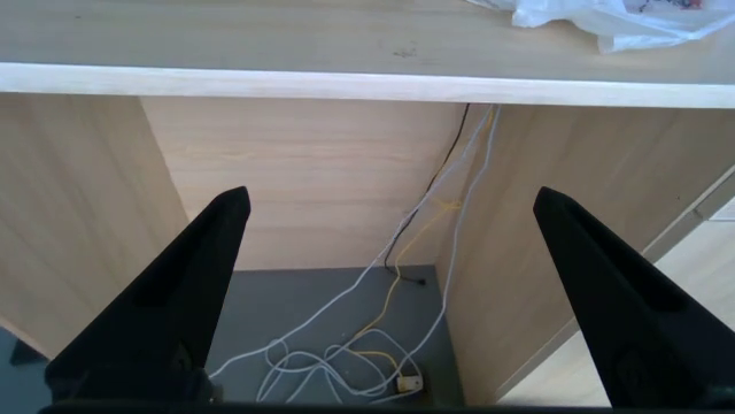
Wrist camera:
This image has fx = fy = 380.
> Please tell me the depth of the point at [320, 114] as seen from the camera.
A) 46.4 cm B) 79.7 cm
B) 79.7 cm
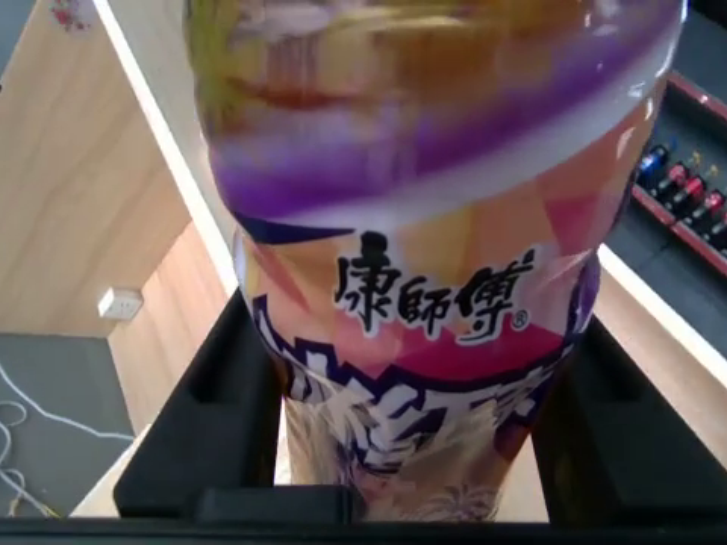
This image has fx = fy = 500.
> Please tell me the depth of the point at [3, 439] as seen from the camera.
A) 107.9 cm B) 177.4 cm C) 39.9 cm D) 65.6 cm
A) 107.9 cm
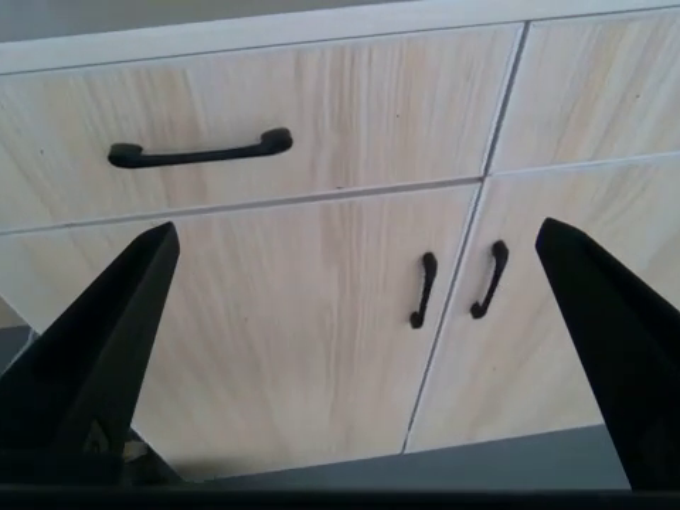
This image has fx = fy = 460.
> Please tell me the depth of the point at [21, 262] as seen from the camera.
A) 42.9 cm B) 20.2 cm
A) 42.9 cm
